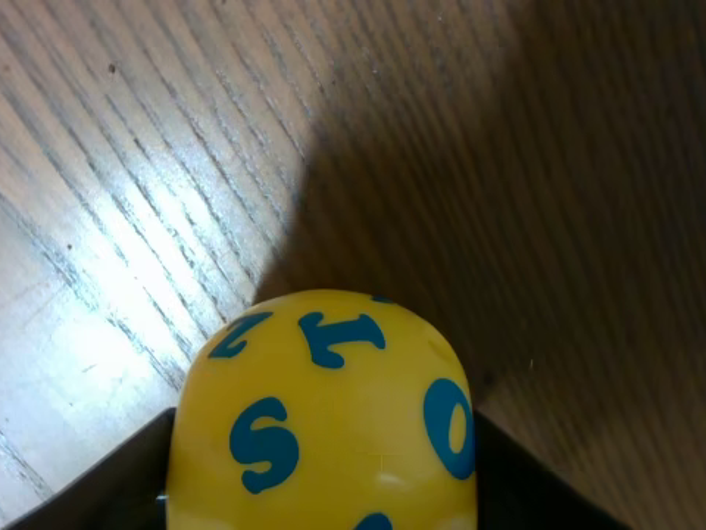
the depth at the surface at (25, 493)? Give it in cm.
14.1 cm

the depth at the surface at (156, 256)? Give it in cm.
11.3 cm

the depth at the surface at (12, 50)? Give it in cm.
9.5 cm

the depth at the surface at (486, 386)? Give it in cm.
13.0 cm

